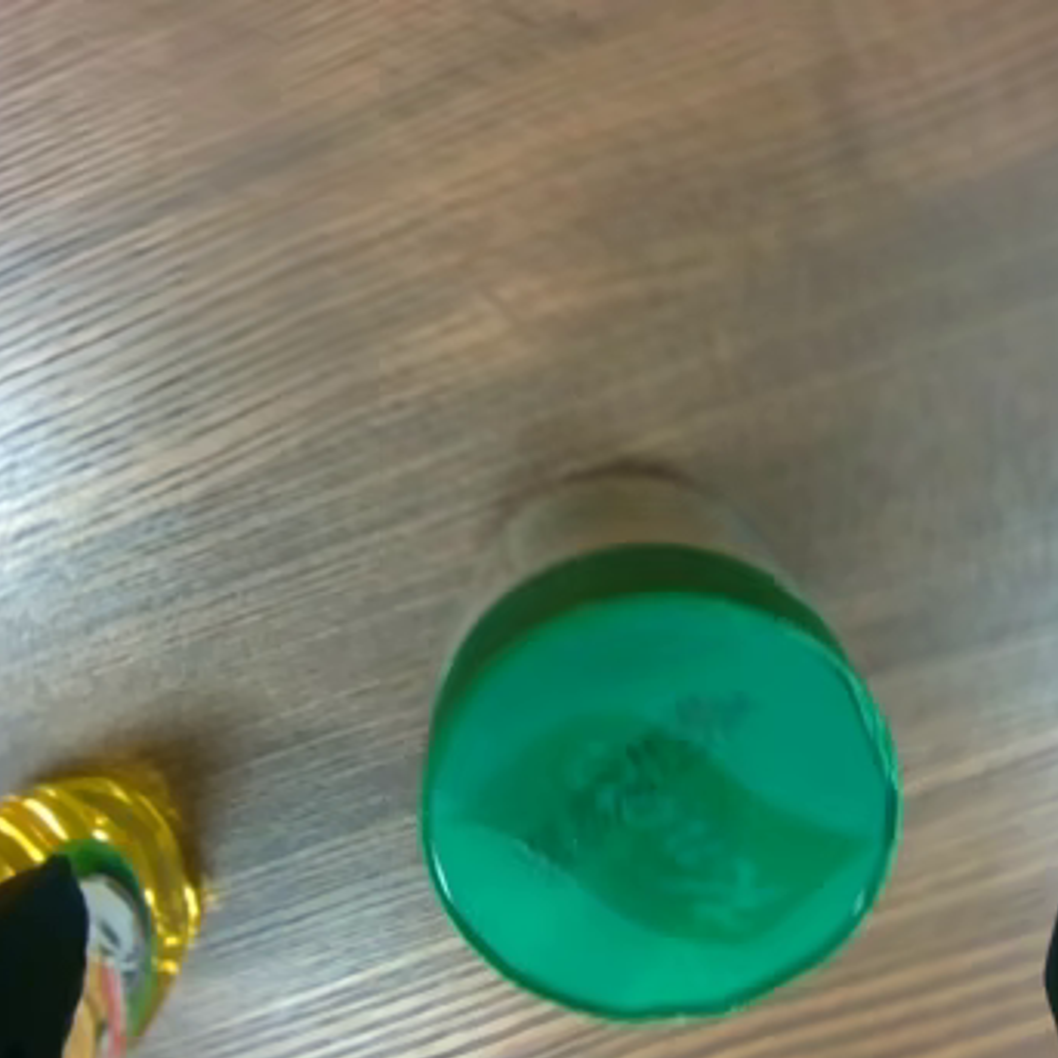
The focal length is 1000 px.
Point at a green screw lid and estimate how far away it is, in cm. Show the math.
Position in the image: (661, 822)
Endpoints: (427, 783), (896, 783)
Size in the image = 896 - 427 = 469 px
Physical size ~ 6.3 cm
Distance = focal length * physical size / size in the image = 1000 * 6.3 / 469 = 13.4 cm
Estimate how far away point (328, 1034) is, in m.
0.24
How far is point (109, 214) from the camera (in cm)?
19.3
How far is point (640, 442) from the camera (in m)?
0.21
